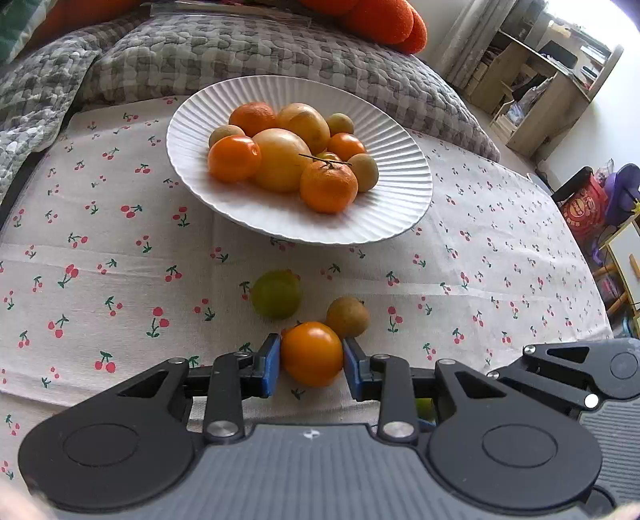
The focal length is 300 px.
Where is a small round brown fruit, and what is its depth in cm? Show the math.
Pixel: (347, 317)
Opposite edges: (332, 302), (363, 332)
Apparent size = √((363 - 332)² + (332 - 302)²) = 43 px
Actual size ≈ 2.4 cm
Distance = focal length · actual size / apparent size = 300 · 2.4 / 43 = 16.7 cm
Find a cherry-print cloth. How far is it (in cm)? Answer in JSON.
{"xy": [121, 275], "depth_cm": 16.0}
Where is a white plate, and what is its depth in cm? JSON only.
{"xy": [381, 213], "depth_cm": 19.8}
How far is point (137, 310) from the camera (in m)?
0.153
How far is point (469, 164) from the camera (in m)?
0.350
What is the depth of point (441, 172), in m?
0.314
